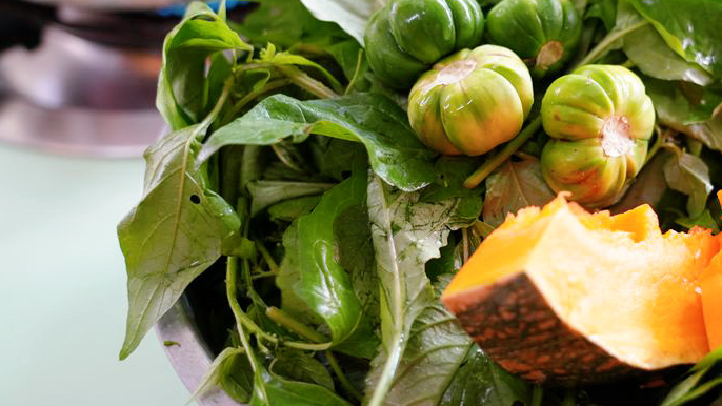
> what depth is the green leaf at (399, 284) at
20.5 inches.
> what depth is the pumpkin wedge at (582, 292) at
19.0 inches.
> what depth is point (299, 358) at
21.2 inches.
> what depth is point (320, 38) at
24.5 inches.
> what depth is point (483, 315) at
18.7 inches.
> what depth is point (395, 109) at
22.0 inches.
